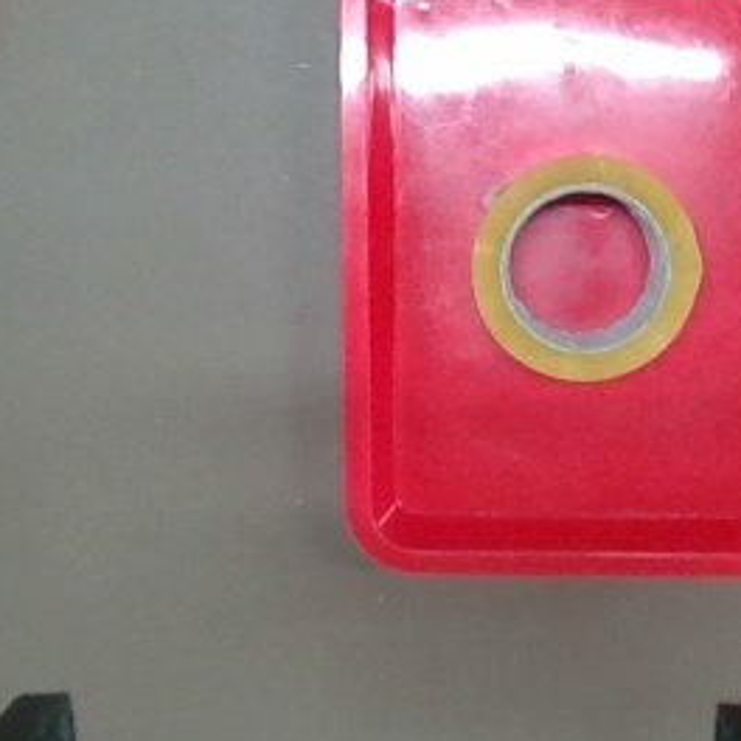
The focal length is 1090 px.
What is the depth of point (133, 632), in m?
0.62
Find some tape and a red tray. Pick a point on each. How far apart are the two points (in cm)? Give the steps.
Tape: at (565, 355), depth: about 53.5 cm
Red tray: at (697, 54), depth: about 56.3 cm
Gap across the image: about 17.0 cm
Depth gap = 56.3 - 53.5 = 2.8 cm
Total distance = sqrt(gap across the image^2 + depth gap^2) = sqrt(17.0^2 + 2.8^2) = 17.2 cm
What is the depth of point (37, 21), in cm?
57.1
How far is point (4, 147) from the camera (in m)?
0.58
